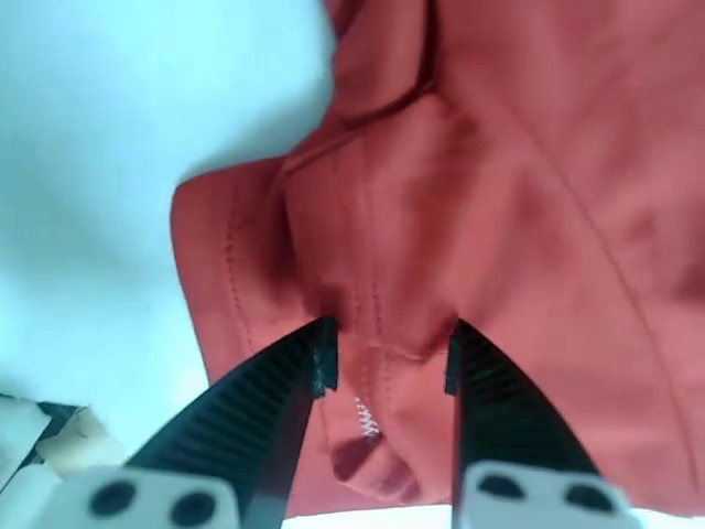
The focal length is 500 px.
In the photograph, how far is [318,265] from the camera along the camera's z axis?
0.408 feet

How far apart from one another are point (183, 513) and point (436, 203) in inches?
3.25

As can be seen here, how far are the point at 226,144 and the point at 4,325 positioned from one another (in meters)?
0.082

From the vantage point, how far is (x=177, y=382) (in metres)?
0.146

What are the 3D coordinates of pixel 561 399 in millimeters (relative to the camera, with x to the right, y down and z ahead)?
(56, 38, 141)

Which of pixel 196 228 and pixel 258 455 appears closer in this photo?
pixel 258 455

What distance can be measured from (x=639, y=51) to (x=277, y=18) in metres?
0.080

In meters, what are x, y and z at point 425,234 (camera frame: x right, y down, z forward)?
(0.015, -0.008, 0.122)

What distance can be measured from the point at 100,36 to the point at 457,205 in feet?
0.289

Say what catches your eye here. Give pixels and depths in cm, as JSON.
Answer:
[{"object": "red shirt", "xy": [529, 198], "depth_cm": 12.4}]

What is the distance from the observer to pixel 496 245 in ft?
0.421

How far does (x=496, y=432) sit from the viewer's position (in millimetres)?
90

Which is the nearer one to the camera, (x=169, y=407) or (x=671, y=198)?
(x=671, y=198)

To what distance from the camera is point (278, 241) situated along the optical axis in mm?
129

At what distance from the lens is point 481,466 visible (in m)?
0.080

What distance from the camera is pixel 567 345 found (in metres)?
0.135

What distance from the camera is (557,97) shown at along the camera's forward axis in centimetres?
11.4
